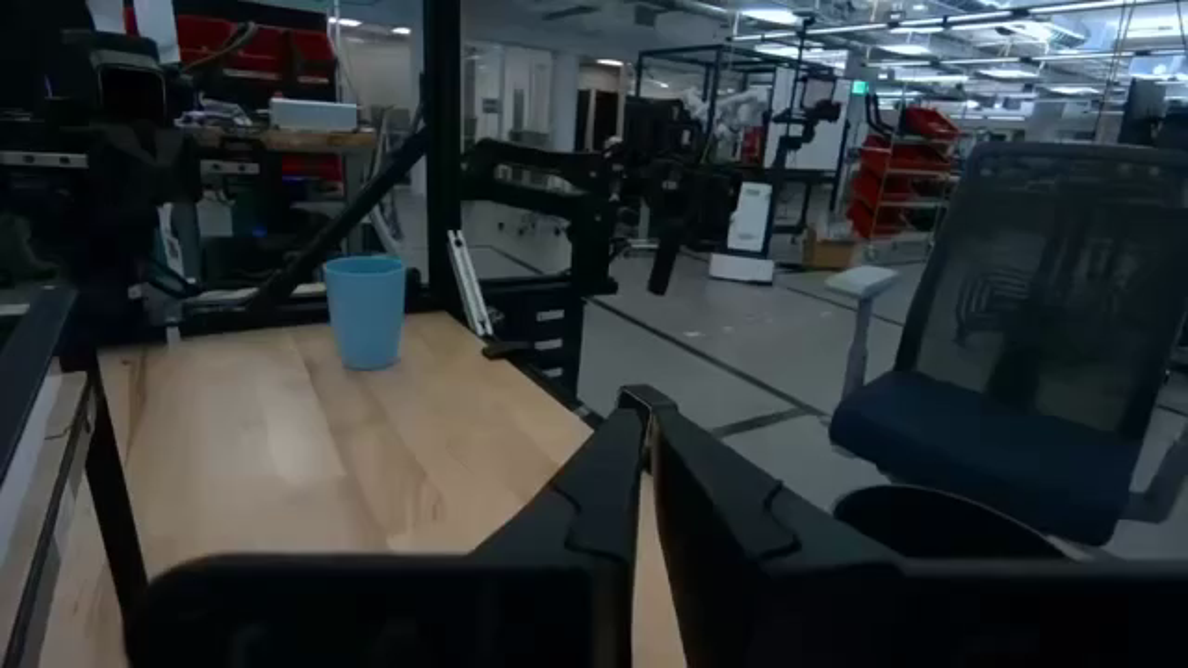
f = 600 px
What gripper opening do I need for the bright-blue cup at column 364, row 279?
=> 7.3 centimeters
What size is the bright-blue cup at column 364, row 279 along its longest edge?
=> 12.5 centimeters
